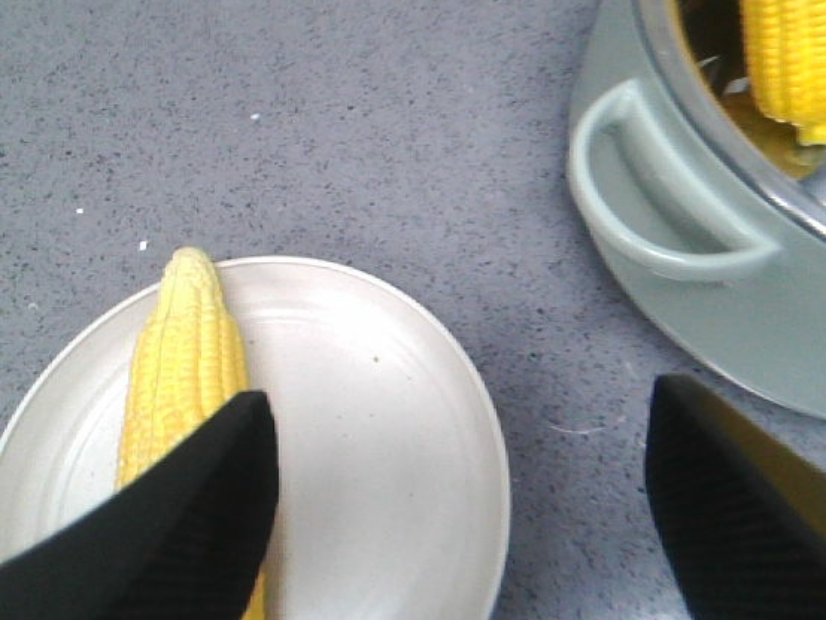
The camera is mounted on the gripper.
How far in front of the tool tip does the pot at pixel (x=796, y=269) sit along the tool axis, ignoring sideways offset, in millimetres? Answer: 98 mm
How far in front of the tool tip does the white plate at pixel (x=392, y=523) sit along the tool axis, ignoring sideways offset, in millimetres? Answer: 130 mm
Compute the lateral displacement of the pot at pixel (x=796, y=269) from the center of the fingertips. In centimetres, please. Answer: Right 10.0 cm
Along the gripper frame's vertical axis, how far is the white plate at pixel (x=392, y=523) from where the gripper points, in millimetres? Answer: Down 137 mm
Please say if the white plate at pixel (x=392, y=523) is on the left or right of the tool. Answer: Left
